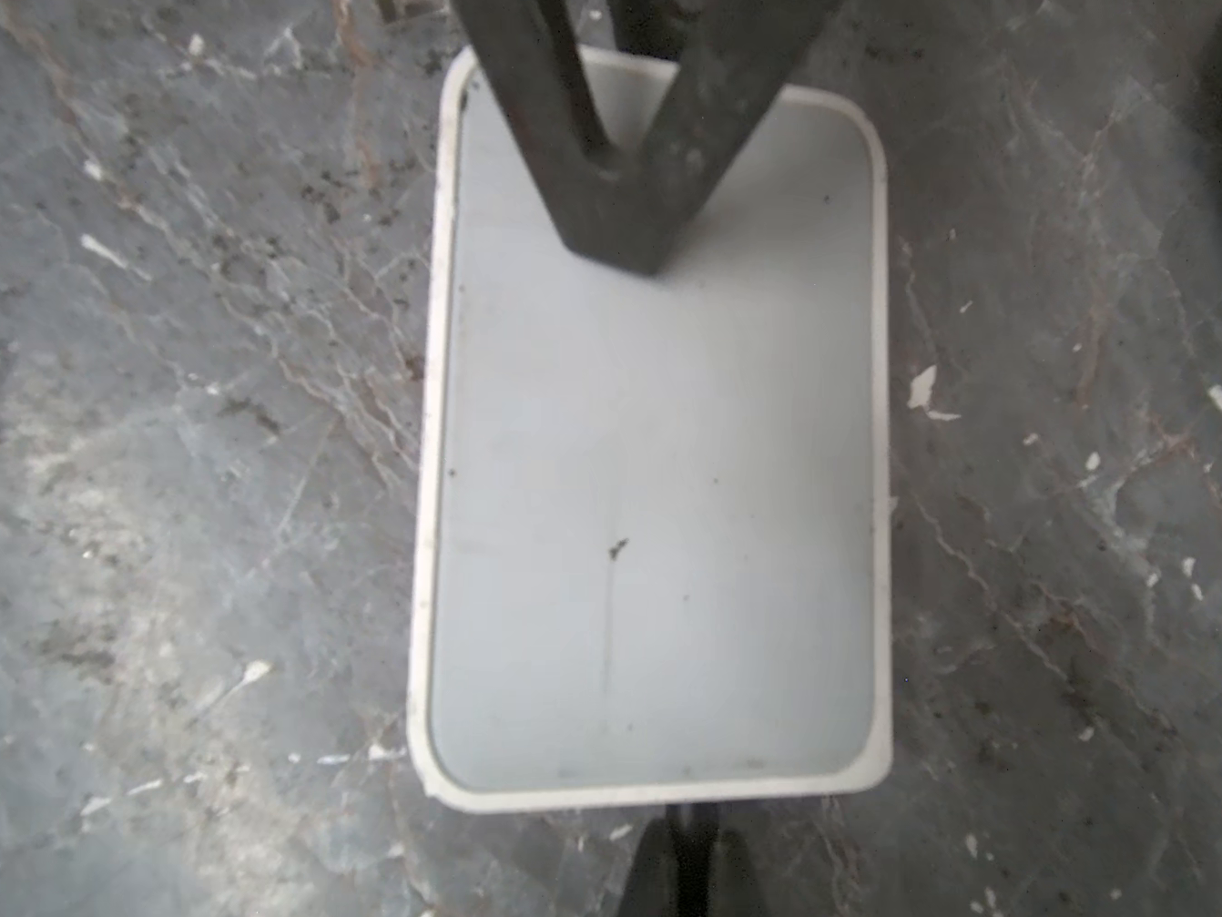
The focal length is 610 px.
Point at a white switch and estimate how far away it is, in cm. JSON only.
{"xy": [656, 528], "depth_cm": 8.8}
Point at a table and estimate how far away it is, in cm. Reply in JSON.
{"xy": [144, 528], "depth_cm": 9.6}
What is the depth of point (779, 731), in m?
0.089
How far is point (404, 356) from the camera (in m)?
0.105
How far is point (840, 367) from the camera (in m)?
0.097
